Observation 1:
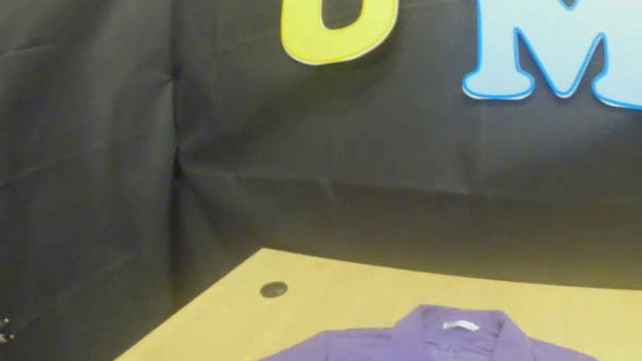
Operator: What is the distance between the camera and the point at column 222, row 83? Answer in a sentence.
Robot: The camera is 84.3 cm from the point at column 222, row 83.
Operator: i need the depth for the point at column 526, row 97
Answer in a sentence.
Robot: I'd say 46.1 cm.
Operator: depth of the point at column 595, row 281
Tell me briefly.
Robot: Close to 43.6 cm.
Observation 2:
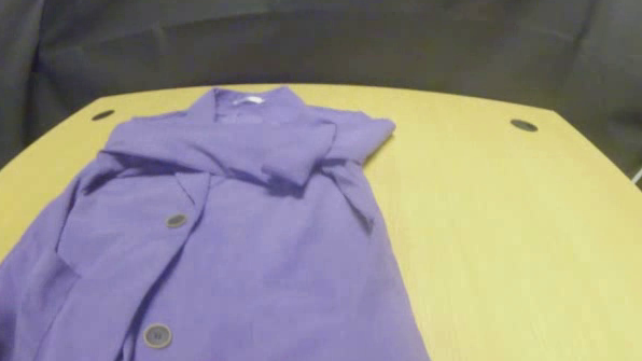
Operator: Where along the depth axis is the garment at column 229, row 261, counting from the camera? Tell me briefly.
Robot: Approximately 24.9 cm.
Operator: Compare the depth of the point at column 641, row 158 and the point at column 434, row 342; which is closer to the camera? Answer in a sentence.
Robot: The nearer one is the point at column 434, row 342.
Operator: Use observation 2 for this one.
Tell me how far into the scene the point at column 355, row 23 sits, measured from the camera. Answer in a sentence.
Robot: It's about 64.6 cm away.
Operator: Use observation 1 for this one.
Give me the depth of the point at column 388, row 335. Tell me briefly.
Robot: Around 44.2 cm.
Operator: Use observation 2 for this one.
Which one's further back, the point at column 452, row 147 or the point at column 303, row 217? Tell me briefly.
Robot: the point at column 452, row 147
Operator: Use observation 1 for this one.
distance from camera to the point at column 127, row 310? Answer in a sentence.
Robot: The depth is 95.1 cm.
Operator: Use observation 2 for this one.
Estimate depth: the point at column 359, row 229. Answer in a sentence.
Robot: The point at column 359, row 229 sits about 28.0 cm away.
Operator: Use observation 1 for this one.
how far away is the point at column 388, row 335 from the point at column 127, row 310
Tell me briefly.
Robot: 94.1 cm
